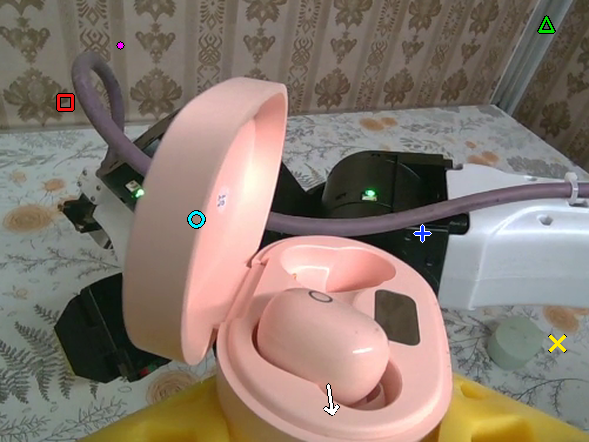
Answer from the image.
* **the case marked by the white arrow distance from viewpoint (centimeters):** 6.1
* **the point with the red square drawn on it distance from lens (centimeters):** 60.0
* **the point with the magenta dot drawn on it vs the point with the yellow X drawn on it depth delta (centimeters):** 13.0
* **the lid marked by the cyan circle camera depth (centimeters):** 6.1
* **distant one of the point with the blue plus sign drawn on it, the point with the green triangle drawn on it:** point with the green triangle drawn on it
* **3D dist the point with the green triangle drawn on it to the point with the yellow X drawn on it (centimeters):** 66.8
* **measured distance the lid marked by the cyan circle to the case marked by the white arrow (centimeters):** 3.2
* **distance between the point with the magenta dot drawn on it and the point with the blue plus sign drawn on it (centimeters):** 52.2
